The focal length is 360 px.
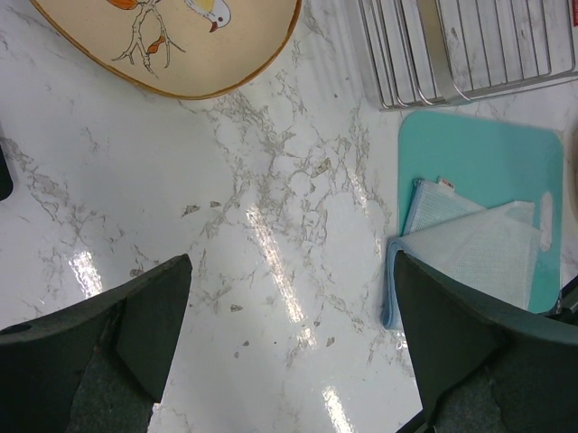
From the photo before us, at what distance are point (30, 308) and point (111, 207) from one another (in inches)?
3.38

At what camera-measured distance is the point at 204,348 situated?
291mm

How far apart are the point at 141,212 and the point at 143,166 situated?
0.04 meters

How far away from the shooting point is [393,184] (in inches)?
14.59

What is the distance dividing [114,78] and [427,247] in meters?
0.32

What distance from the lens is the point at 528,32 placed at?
1.510 ft

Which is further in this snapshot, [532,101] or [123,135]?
[532,101]

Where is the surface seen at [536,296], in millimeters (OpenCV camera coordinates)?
(332, 108, 481)

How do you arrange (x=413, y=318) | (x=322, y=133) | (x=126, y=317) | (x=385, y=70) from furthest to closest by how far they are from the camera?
1. (x=385, y=70)
2. (x=322, y=133)
3. (x=413, y=318)
4. (x=126, y=317)

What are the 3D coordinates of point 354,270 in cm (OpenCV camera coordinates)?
(6.0, 5.2, 35.3)

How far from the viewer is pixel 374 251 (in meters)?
0.36

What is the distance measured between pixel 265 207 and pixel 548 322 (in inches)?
9.81

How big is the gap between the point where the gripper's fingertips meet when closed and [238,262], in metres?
0.16

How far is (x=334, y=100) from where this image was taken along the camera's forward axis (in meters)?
0.34

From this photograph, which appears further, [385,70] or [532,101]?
[532,101]

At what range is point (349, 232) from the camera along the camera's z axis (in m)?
0.35

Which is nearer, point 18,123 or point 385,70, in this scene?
point 18,123

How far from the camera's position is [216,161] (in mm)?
291

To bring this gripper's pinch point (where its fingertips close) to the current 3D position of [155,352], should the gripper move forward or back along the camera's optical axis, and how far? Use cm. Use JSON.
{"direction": "back", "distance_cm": 3.7}

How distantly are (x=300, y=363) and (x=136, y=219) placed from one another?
0.19m

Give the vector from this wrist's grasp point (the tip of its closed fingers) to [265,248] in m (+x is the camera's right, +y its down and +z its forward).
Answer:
(-0.024, 0.008, 0.162)

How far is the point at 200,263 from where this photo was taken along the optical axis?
288 mm

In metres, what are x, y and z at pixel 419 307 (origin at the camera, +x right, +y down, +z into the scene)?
(0.042, 0.030, 0.117)

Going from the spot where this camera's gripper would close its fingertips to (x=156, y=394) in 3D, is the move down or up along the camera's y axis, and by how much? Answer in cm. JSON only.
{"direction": "down", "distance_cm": 3.9}

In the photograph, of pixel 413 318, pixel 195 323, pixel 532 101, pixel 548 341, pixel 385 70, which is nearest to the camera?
pixel 548 341

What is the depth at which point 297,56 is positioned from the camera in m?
0.32

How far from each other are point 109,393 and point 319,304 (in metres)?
0.26
